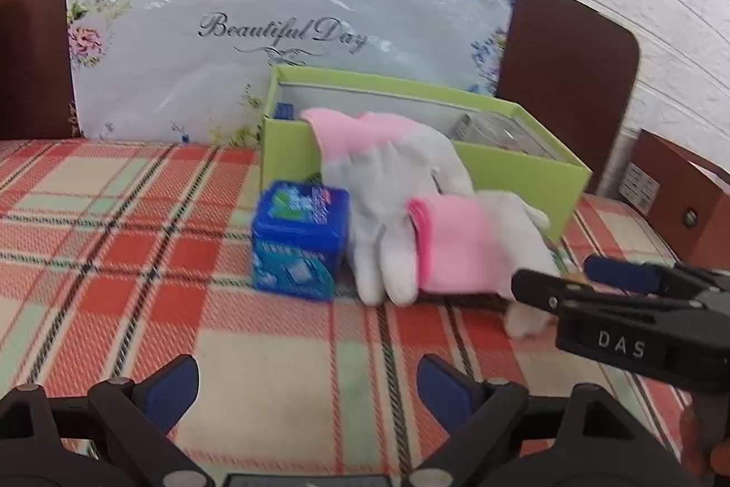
(1) Hey, how wide's the blue packet? Use cm. Number only.
Solution: 5.4
(2) Measure the blue packet at (302, 240) to the floral board at (290, 29), straight line. Use cm. Number only.
Solution: 26.0
